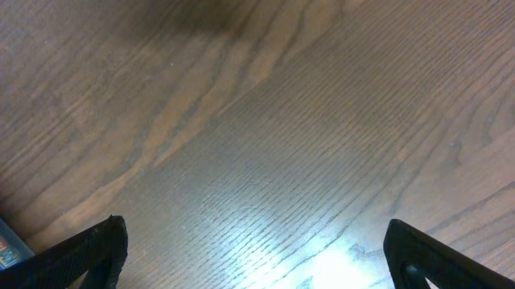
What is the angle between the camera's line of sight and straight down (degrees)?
8
